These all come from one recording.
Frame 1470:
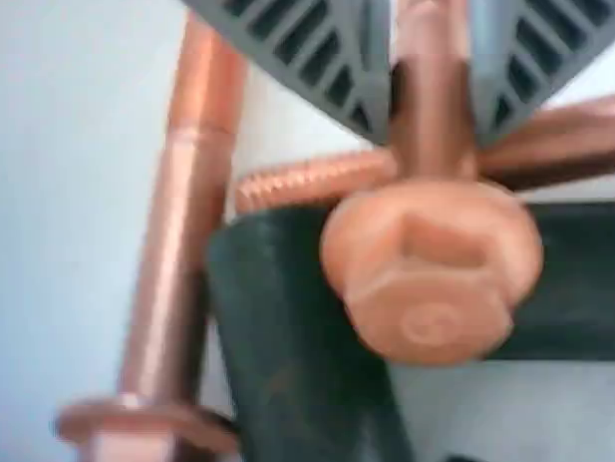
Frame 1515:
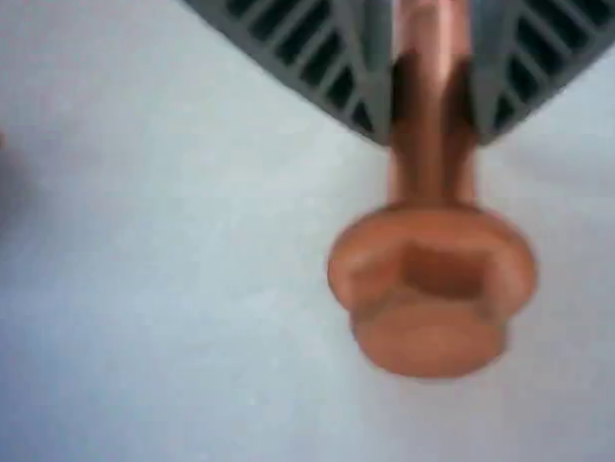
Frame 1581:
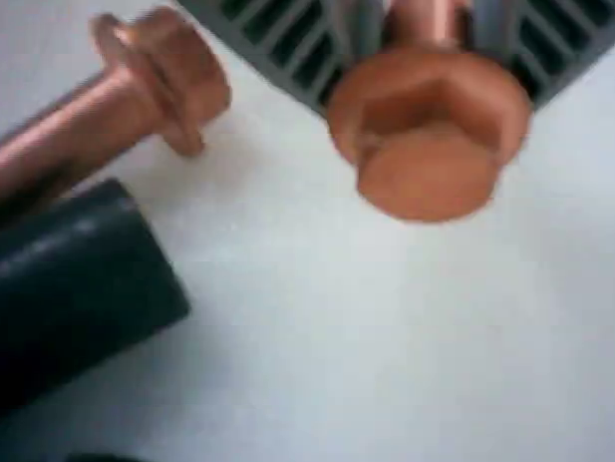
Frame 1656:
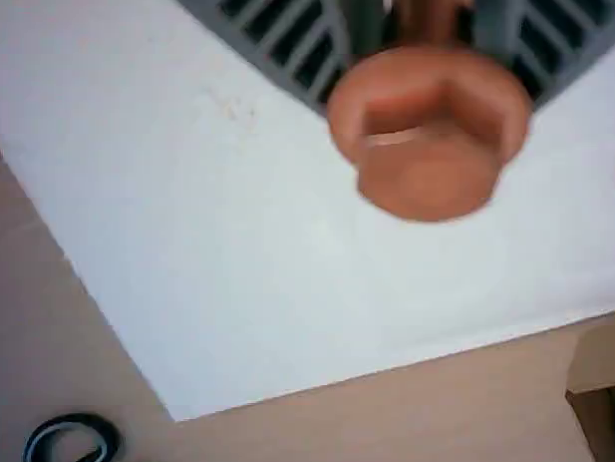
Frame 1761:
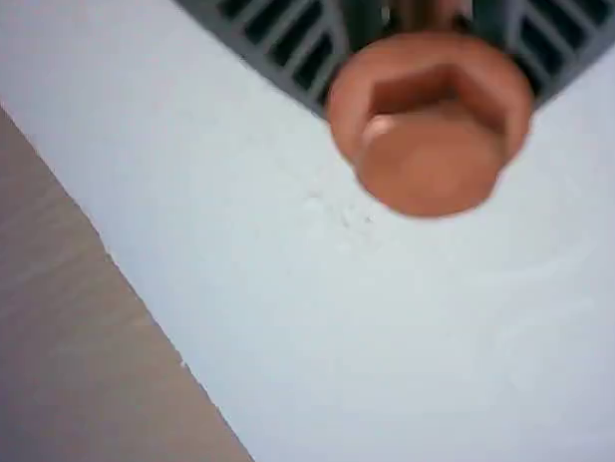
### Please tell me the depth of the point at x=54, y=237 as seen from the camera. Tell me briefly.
Close to 22.7 centimeters.

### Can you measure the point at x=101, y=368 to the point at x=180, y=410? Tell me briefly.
Straight line: 4.3 centimeters.

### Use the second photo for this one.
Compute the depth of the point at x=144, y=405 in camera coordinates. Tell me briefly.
Approximately 18.5 centimeters.

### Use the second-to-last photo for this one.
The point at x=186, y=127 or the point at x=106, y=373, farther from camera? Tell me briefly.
That's the point at x=186, y=127.

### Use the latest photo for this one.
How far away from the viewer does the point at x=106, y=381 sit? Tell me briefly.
Maybe 21.3 centimeters.

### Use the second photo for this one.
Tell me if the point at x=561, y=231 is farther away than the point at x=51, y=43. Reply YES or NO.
YES

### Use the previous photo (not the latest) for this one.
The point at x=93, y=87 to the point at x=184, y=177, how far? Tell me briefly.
I get 9.2 centimeters.

